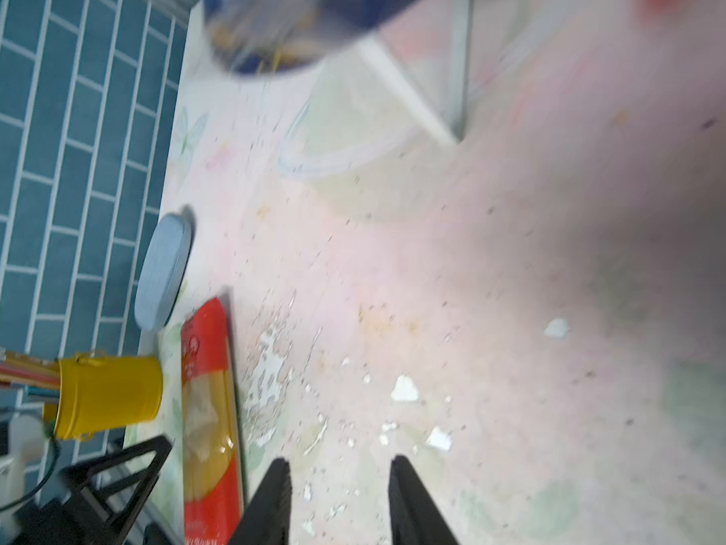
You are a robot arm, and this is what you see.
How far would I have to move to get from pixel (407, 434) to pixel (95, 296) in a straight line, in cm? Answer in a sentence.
Taking depth into account, pixel (407, 434) and pixel (95, 296) are 55 centimeters apart.
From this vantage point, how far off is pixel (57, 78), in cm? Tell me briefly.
Looking through the camera, pixel (57, 78) is about 46 centimeters away.
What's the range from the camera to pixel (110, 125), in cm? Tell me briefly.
From the lens, pixel (110, 125) is about 52 centimeters away.
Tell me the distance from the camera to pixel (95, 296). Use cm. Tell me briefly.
The camera sees pixel (95, 296) at a depth of 52 centimeters.
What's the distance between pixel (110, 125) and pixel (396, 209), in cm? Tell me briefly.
The estimated distance from pixel (396, 209) to pixel (110, 125) is 54 centimeters.
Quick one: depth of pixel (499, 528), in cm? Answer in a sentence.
The distance from the camera to pixel (499, 528) comes out to 19 centimeters.
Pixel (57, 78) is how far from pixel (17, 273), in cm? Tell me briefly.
The distance separating pixel (17, 273) and pixel (57, 78) is roughly 27 centimeters.
